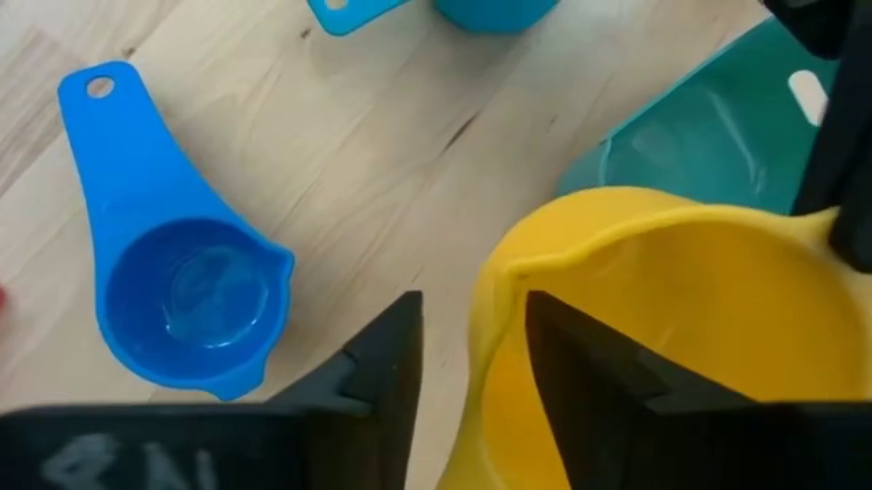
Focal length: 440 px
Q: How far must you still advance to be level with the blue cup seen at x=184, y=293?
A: 7.0 cm
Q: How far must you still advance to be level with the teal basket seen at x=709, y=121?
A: 17.2 cm
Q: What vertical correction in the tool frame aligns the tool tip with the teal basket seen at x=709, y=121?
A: 3.4 cm up
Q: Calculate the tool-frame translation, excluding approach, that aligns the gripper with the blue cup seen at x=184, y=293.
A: 11.8 cm to the left, 2.9 cm down
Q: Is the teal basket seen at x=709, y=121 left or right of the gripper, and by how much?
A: 15.2 cm to the right
